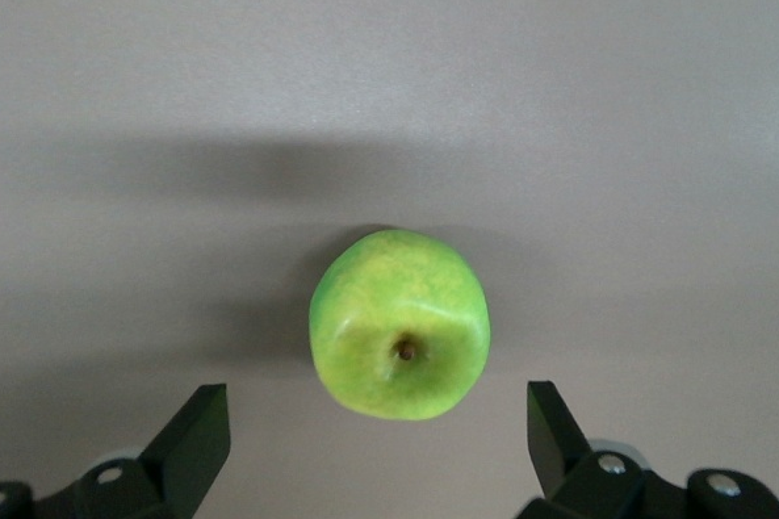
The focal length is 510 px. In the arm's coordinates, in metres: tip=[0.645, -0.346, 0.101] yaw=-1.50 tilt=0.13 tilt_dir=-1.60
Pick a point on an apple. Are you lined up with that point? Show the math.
Apple: at (398, 309)
Spot straight below the gripper: (370, 343)
Gap right in the picture ~ 0.011 m
Gap up in the picture ~ 0.014 m
Picture right, in the arm's axes = (cos(yaw), sin(yaw)) = (cos(-1.50), sin(-1.50)) = (0.071, -0.997)
Picture up, in the arm's axes = (-sin(yaw), cos(yaw)) = (0.997, 0.071)
Move = gap right * picture right + gap up * picture up = 0.011 * (0.071, -0.997) + 0.014 * (0.997, 0.071) = (0.015, -0.010) m
Goal = tip + move = (0.645, -0.346) + (0.015, -0.010) = (0.660, -0.356) m
Distance to move = sqrt(0.015**2 + (-0.010)**2) = 0.018 m
Lined up (within 0.02 m)? 0.018 < 0.02, so yes
